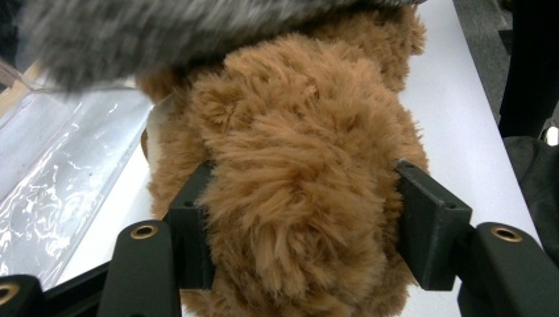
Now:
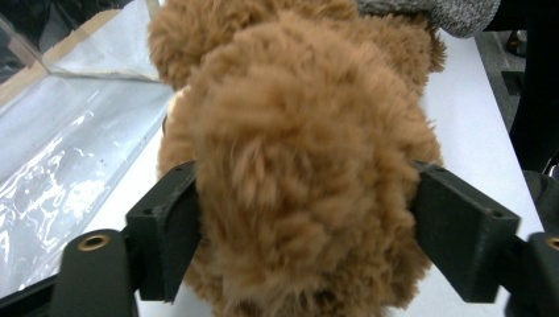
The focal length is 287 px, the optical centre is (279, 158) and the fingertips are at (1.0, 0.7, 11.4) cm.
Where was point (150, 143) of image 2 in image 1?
[136, 150]
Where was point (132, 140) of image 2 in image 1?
[119, 150]
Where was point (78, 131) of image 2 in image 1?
[66, 145]
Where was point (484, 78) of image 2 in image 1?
[466, 53]
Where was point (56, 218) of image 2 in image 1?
[54, 230]
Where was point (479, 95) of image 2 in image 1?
[463, 74]
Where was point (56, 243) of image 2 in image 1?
[57, 253]
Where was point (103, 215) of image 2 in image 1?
[100, 222]
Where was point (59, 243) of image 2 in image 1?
[61, 253]
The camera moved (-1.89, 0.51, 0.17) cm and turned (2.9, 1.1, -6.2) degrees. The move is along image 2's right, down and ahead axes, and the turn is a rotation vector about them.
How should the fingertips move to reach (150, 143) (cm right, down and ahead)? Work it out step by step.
Match in image 1: (136, 150)
Lens distortion: small
Corrected for the turn = (136, 150) rotated by (-2.9, -1.1, 6.2) degrees = (130, 149)
Parallax in x = 130 - 150 = -20 px
Pixels from centre = 130 - 279 = -149 px
Depth = (focal length * move right - pixels from centre * move ahead) / parallax = (287 * (-1.89) - (-149) * 0.17) / (-20) = (-542.43 - (-25.33)) / (-20) = -517.1 / (-20) = 25.9 cm
Right of the camera = (x - centre x) * depth / focal length = (150 - 279) * 25.9 / 287 = -11.6 cm
Down from the camera = (y - centre y) * depth / focal length = (143 - 158) * 25.9 / 287 = -1.4 cm
From the fingertips = (right, down, depth) - fingertips = (-11.6, -1.4, 25.9) - (1.0, 0.7, 11.4) = (-12.6, -2.1, 14.5) cm
Between the fingers? no
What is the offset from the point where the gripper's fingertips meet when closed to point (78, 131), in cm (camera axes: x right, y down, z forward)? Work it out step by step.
Match in image 1: (66, 145)
Lens distortion: small
Corrected for the turn = (66, 145) rotated by (-2.9, -1.1, 6.2) degrees = (60, 136)
Parallax in x = 60 - 78 = -18 px
Pixels from centre = 60 - 279 = -219 px
Depth = (focal length * move right - pixels from centre * move ahead) / parallax = (287 * (-1.89) - (-219) * 0.17) / (-18) = (-542.43 - (-37.23)) / (-18) = -505.2 / (-18) = 28.1 cm
Right of the camera ~ -19.9 cm
Down from the camera ~ -2.7 cm
From the fingertips = (right, down, depth) - fingertips = (-19.9, -2.7, 28.1) - (1.0, 0.7, 11.4) = (-20.9, -3.4, 16.7) cm
Between the fingers? no
